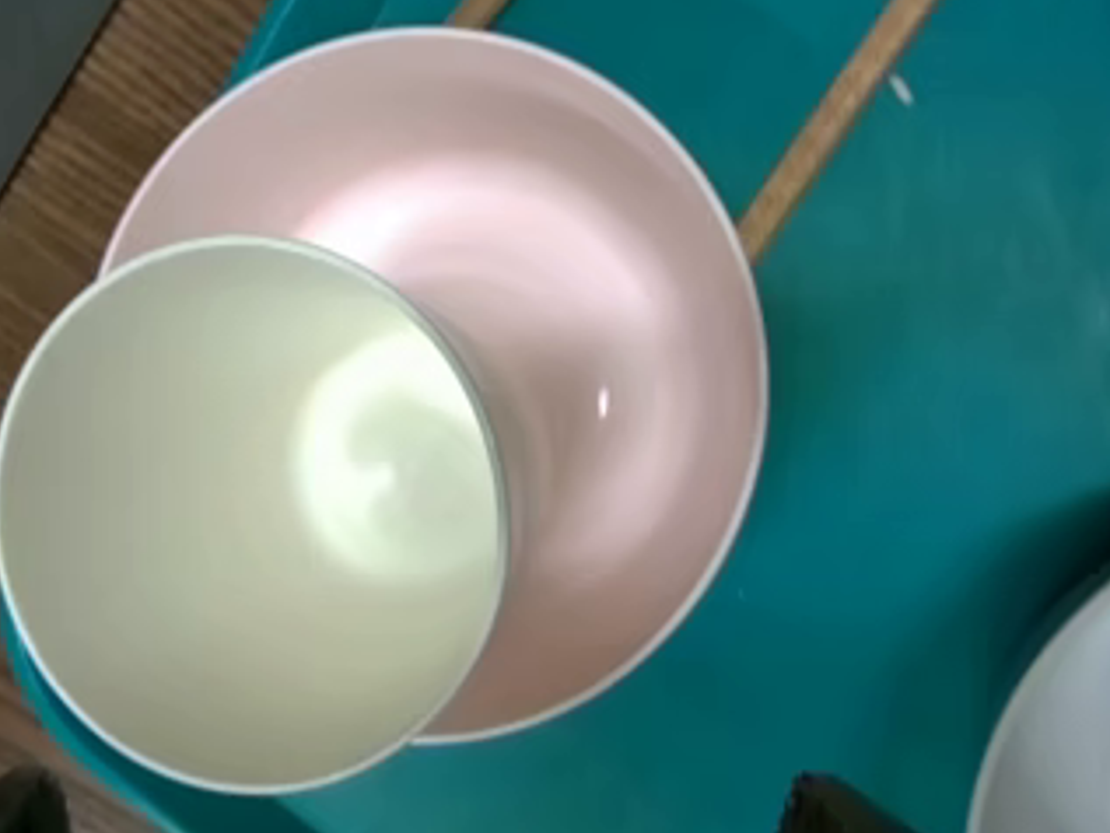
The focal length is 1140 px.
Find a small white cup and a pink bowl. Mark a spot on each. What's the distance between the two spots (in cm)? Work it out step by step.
Small white cup: at (166, 425), depth ≈ 18.5 cm
Pink bowl: at (432, 152), depth ≈ 19.4 cm
Difference across the image ≈ 6.4 cm
Depth difference = 19.4 - 18.5 = 0.9 cm
Straight-line distance = √(difference across the image² + depth difference²) = √(6.4² + 0.9²) = 6.5 cm
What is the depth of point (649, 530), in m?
0.19
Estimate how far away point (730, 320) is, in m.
0.17
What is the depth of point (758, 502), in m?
0.22
